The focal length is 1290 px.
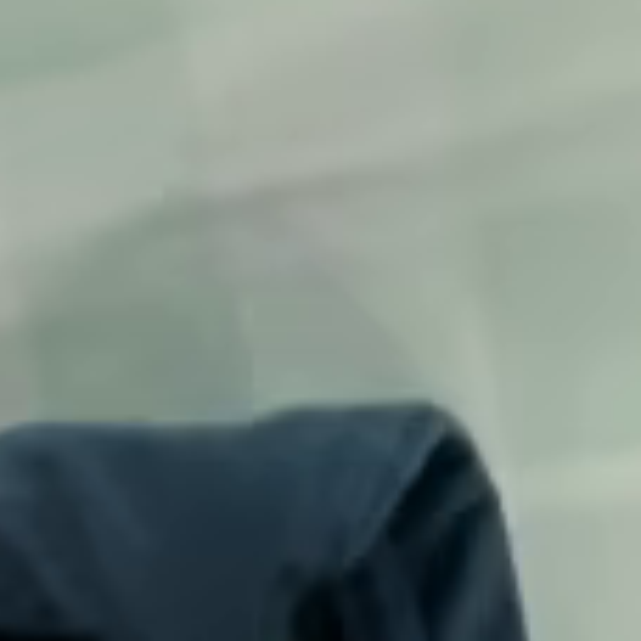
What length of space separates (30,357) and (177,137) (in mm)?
47

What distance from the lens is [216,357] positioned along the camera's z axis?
22.1 cm

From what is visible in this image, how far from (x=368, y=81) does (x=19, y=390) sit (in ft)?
0.270

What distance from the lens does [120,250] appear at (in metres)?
0.226

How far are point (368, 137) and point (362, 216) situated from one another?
13mm

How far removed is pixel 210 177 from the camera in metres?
0.221

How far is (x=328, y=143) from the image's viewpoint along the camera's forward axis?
21.7cm

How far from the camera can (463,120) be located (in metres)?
0.212

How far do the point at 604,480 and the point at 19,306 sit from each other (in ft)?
0.343

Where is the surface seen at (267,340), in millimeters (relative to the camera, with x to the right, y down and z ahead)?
(-9, 3, 219)

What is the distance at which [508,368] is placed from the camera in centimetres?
21.0

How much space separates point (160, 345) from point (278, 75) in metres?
0.049

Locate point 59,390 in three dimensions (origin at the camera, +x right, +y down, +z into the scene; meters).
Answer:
(-0.047, 0.013, 0.230)

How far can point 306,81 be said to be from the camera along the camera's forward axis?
0.217 m

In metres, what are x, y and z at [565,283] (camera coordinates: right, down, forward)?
(0.038, -0.005, 0.209)

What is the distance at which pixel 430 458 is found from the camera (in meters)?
0.205

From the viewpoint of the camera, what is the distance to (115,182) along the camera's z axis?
0.739 feet

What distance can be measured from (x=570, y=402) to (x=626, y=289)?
19 mm
